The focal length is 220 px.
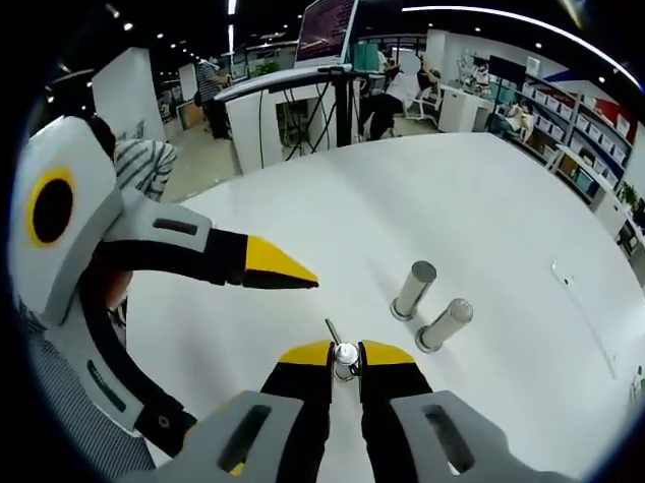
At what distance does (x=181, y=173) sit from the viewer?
7.128ft

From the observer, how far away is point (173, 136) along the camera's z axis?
11.385 ft

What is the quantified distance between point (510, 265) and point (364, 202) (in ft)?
0.74

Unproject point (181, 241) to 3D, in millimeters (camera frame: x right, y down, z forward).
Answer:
(-73, 0, 95)

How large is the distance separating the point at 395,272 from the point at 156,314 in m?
0.28

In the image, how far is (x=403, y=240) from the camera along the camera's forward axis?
0.25 m

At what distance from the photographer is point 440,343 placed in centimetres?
14.1

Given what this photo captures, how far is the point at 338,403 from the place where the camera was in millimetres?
134

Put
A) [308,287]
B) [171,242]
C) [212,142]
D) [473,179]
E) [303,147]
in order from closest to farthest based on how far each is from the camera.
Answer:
[171,242], [308,287], [473,179], [303,147], [212,142]

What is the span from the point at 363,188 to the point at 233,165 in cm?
217.4

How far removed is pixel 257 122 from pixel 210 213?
5.080ft

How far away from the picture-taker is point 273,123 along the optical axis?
155.2cm

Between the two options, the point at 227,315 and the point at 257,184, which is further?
the point at 257,184

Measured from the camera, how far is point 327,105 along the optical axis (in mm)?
1572

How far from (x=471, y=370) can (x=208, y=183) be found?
7.462 feet

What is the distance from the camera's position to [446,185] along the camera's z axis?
1.071 feet

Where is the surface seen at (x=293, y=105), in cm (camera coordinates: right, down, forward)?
(-31.5, -140.1, 188.3)

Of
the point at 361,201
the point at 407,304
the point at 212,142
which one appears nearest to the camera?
the point at 407,304

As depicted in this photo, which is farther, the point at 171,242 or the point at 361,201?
the point at 361,201

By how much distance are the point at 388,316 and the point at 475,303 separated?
10.1 centimetres

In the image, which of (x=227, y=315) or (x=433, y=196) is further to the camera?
(x=433, y=196)

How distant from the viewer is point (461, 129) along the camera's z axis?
2312 millimetres

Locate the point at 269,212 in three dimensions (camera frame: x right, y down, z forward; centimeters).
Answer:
(-7.6, -4.2, 29.6)
